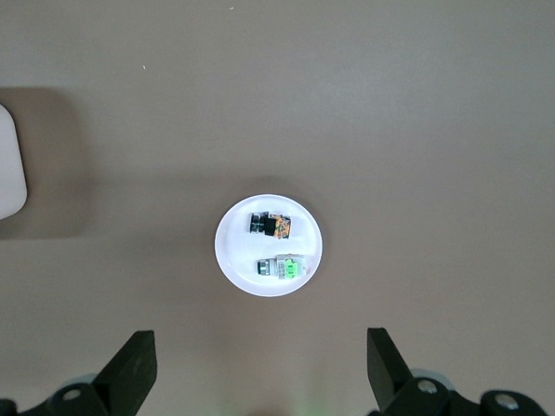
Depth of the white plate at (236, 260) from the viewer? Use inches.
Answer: 25.2 in from the camera.
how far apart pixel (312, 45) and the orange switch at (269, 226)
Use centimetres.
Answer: That's roughly 29.9 cm.
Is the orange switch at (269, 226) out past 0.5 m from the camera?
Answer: yes
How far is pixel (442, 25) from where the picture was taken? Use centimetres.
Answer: Roughly 54.8 cm.
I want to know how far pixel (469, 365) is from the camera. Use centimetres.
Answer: About 68.2 cm.
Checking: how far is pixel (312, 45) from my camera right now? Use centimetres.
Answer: About 56.1 cm.
